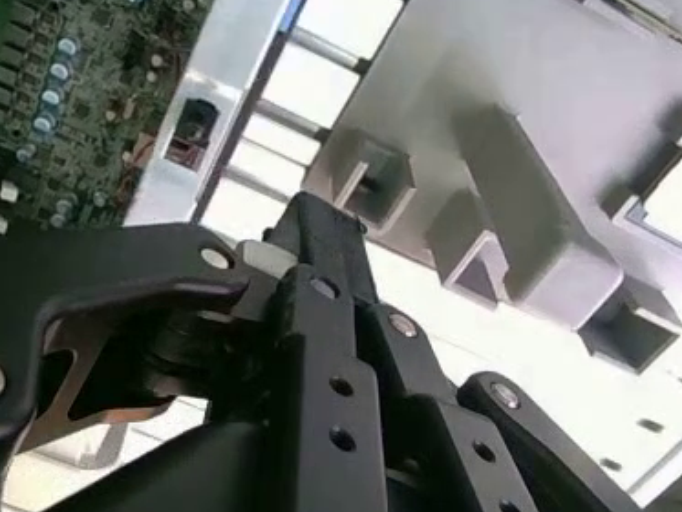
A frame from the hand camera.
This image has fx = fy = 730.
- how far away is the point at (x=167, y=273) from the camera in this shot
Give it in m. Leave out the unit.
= 0.101
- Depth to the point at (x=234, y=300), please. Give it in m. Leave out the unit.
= 0.111
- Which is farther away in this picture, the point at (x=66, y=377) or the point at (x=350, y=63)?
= point at (x=350, y=63)
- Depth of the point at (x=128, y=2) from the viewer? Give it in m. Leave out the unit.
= 0.317
